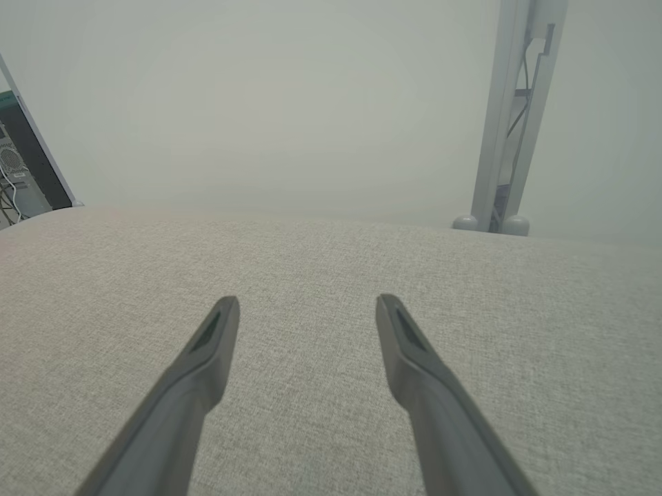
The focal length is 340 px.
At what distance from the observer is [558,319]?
0.201 metres

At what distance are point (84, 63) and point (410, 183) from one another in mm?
667

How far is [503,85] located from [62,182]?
0.991 meters

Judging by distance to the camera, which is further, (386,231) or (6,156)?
(6,156)

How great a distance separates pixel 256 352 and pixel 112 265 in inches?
7.67

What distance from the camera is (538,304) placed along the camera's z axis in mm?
214

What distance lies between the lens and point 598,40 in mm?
436

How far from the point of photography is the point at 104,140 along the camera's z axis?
726 millimetres

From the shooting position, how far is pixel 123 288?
10.14 inches

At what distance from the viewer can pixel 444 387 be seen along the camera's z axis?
0.071 metres

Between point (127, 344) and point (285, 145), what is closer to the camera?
point (127, 344)

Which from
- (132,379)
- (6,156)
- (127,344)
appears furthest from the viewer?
(6,156)

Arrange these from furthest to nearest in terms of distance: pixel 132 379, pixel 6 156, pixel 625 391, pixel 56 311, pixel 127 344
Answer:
pixel 6 156 → pixel 56 311 → pixel 127 344 → pixel 132 379 → pixel 625 391

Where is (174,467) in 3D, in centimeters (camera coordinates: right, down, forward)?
(-2.9, 4.1, 5.8)

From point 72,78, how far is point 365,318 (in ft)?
2.680

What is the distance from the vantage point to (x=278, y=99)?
580 mm

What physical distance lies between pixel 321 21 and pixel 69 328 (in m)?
0.506

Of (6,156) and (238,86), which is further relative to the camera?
(6,156)

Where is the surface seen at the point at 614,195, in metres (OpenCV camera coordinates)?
(0.404, -0.074, 0.513)

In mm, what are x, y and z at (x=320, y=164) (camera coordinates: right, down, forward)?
(-21, -148, 616)

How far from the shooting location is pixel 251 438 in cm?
14.4

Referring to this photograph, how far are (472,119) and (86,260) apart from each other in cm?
52.4

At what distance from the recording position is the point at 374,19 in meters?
0.489
